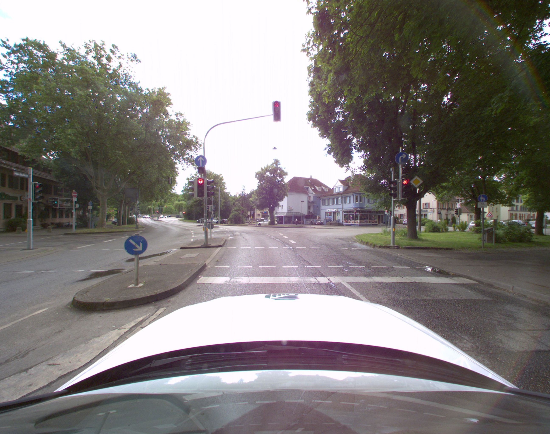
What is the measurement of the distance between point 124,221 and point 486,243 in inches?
1940

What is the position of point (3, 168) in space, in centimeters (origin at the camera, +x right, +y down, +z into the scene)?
(-2768, -466, 2068)

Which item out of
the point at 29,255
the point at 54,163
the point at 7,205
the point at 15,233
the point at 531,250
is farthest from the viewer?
the point at 54,163

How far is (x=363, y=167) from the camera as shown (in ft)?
53.3

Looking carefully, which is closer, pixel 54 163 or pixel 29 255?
pixel 29 255

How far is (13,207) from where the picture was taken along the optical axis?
22006mm

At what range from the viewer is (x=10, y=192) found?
850 inches

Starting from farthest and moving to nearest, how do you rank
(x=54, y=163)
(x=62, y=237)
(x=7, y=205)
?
(x=54, y=163)
(x=7, y=205)
(x=62, y=237)

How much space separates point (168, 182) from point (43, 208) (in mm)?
14556

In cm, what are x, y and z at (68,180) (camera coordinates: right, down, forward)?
(-2748, -453, 2687)

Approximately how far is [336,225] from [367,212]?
697 cm

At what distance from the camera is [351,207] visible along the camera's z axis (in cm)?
4514

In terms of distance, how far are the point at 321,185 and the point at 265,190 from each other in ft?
106

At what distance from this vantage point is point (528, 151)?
18.8 meters

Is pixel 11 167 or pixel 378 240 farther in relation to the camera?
pixel 11 167

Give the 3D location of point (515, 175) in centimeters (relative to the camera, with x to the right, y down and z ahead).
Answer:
(1992, -336, 1732)

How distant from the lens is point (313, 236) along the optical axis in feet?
56.1

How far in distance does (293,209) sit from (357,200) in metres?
16.8

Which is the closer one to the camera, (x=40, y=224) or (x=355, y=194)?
(x=40, y=224)

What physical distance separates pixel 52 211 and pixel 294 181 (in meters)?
50.0

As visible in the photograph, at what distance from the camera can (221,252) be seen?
8592 mm

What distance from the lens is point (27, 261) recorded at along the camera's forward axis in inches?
297

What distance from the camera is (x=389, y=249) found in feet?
32.4
